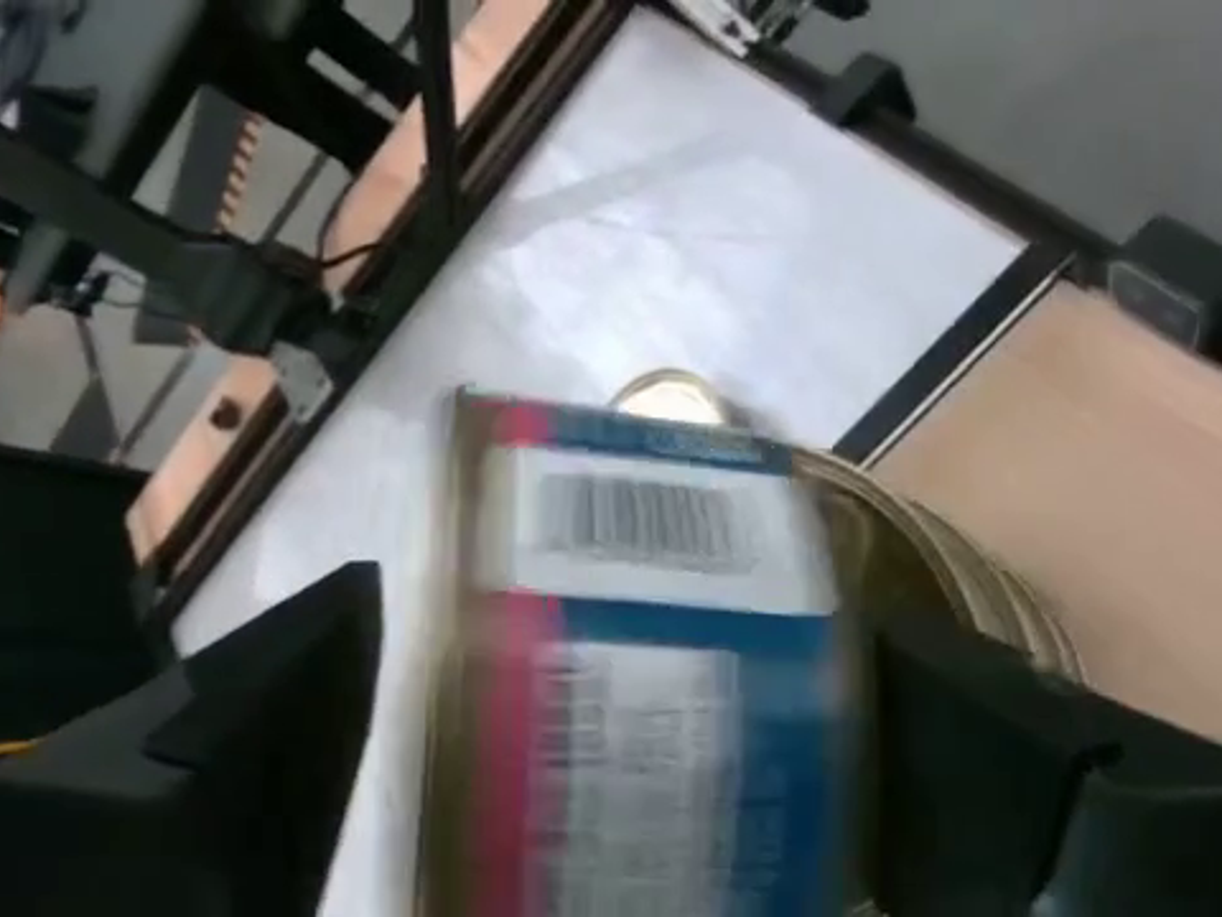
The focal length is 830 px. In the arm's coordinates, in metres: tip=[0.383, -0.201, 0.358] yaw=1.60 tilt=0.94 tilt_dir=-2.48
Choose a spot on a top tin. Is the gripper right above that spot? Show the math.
Top tin: pixel (647, 635)
Going straight down, the gripper lands at: (589, 610)
Error right in the image: about 0.020 m
Error up in the image: about -0.008 m
Image right, in the arm's axes = (cos(yaw), sin(yaw)) = (cos(1.60), sin(1.60)) = (-0.029, 1.000)
Image up, in the arm's axes = (-sin(yaw), cos(yaw)) = (-1.000, -0.029)
Move = error right * image right + error up * image up = 0.020 * (-0.029, 1.000) + (-0.008) * (-1.000, -0.029) = (0.007, 0.020) m
Target = tip + move = (0.383, -0.201) + (0.007, 0.020) = (0.390, -0.181) m
Distance to move = sqrt(0.007^2 + 0.020^2) = 0.021 m
Lined up (within 0.02 m)? 0.021 >= 0.02, so no
